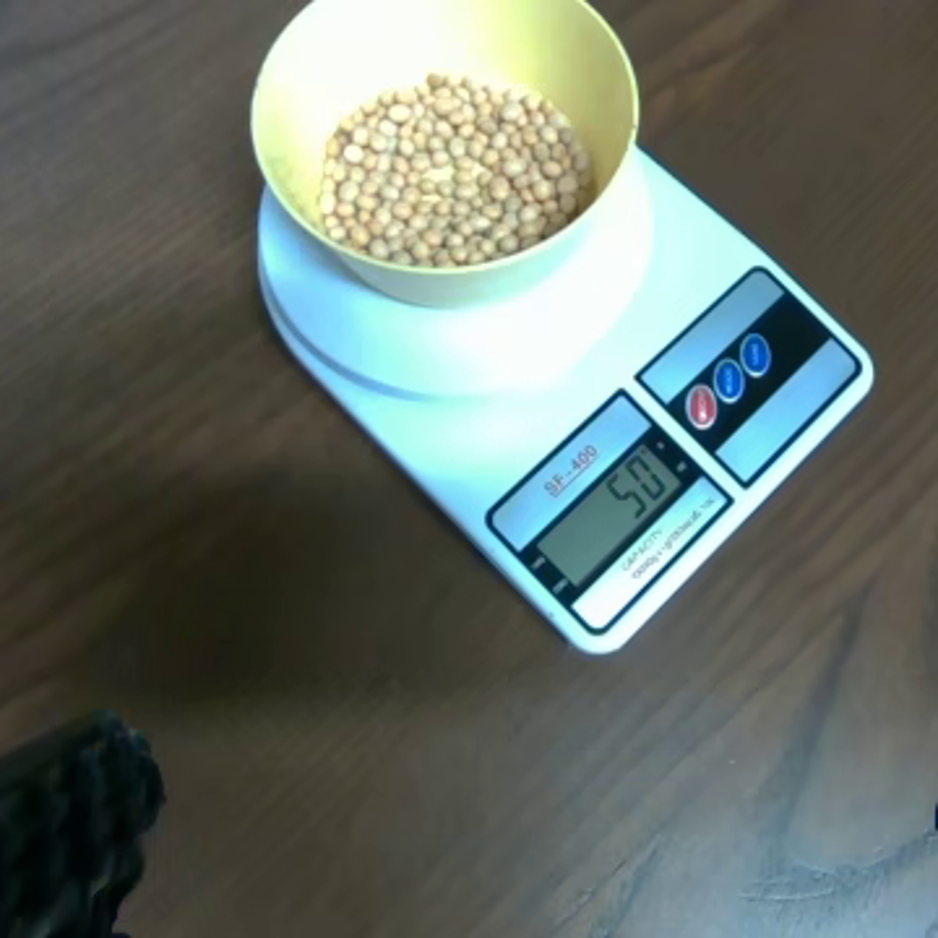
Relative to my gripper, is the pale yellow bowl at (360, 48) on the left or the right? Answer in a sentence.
In this image, the pale yellow bowl at (360, 48) sits on the gripper's left.
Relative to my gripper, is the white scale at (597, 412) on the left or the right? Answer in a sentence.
In this image, the white scale at (597, 412) sits on the gripper's right.
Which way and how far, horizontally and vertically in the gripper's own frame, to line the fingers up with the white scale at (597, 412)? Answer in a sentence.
The alignment correction needed for the white scale at (597, 412) in the end effector's frame is 1.5 cm to the right and 3.9 cm down.
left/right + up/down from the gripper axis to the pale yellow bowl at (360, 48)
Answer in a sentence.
To center the pale yellow bowl at (360, 48) on the tool axis, the gripper moves 6.7 cm to the left and 7.5 cm up.
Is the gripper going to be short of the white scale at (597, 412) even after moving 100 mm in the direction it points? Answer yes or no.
Yes
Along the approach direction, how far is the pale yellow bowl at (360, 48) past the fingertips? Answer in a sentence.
Counting only the direction the gripper points, the pale yellow bowl at (360, 48) is ahead of the jaw tips by 25.1 cm.
